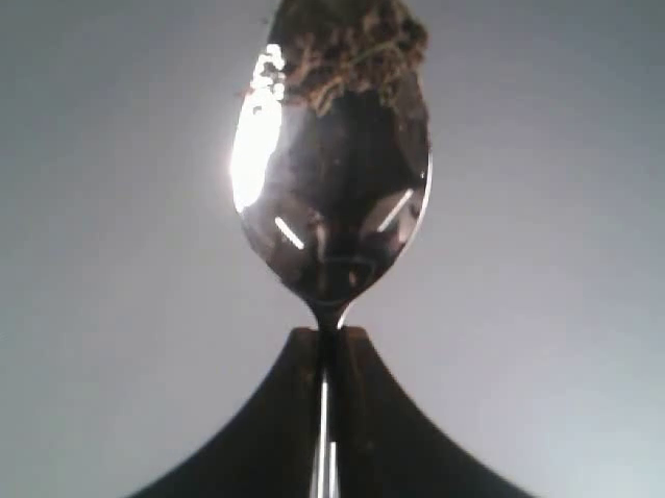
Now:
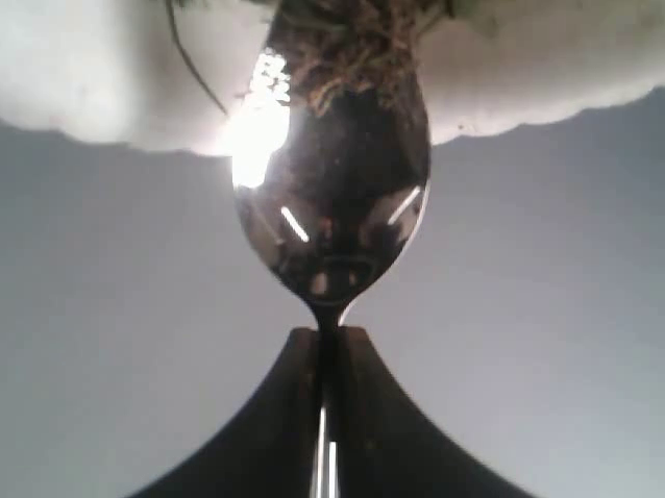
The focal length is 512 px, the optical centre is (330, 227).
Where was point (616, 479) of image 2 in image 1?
[649, 398]
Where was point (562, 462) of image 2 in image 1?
[595, 384]
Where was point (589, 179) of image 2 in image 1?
[603, 109]
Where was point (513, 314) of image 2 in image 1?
[538, 243]
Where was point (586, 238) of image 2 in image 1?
[604, 165]
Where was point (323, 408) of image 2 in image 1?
moved
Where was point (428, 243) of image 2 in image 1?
[452, 179]
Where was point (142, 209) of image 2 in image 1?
[166, 161]
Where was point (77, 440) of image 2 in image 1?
[115, 393]
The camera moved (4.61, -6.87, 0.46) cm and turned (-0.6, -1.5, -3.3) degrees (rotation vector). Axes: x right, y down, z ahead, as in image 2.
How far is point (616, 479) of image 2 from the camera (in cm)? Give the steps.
In image 1: (649, 398)
Lens distortion: small
Corrected for the turn = (649, 398) rotated by (0.6, 1.5, 3.3) degrees = (656, 414)
Parallax in y = 414 − 479 = -65 px
Pixels from centre = 414 − 227 = 187 px
Depth = (focal length × move down − pixels from centre × move ahead) ÷ parallax = (512 × (-6.87) − 187 × 0.46) ÷ (-65) = (-3517.44 − 86.02) ÷ (-65) = -3603.46 ÷ (-65) = 55.4 cm
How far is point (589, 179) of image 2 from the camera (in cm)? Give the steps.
In image 1: (603, 109)
Lens distortion: small
Corrected for the turn = (603, 109) rotated by (0.6, 1.5, 3.3) degrees = (628, 118)
Parallax in y = 118 − 179 = -61 px
Pixels from centre = 118 − 227 = -109 px
Depth = (focal length × move down − pixels from centre × move ahead) ÷ parallax = (512 × (-6.87) − (-109) × 0.46) ÷ (-61) = (-3517.44 − (-50.14)) ÷ (-61) = -3467.3 ÷ (-61) = 56.8 cm
